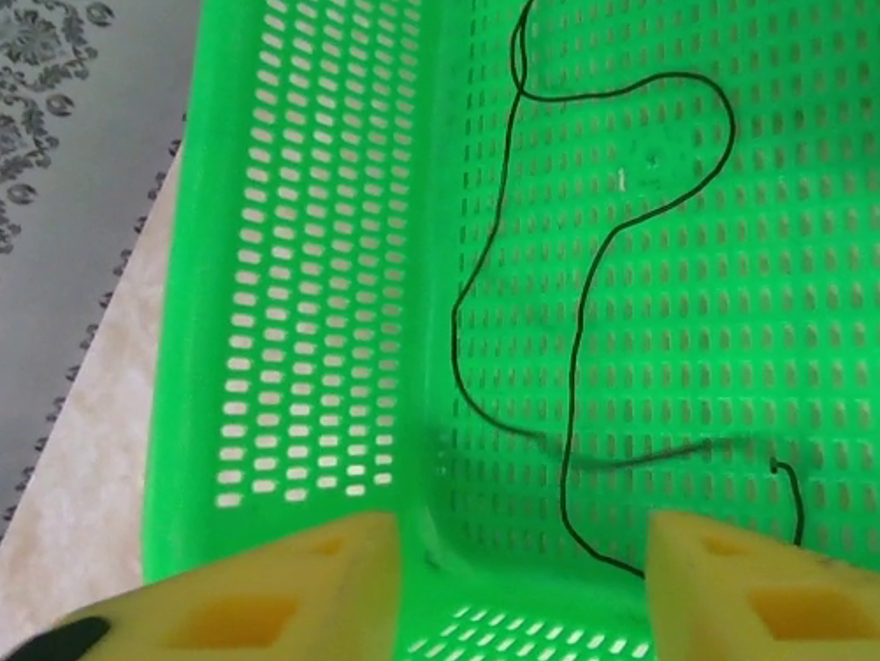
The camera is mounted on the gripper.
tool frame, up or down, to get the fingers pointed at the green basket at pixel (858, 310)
Down.
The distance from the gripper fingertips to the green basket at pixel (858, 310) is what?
15.4 centimetres.
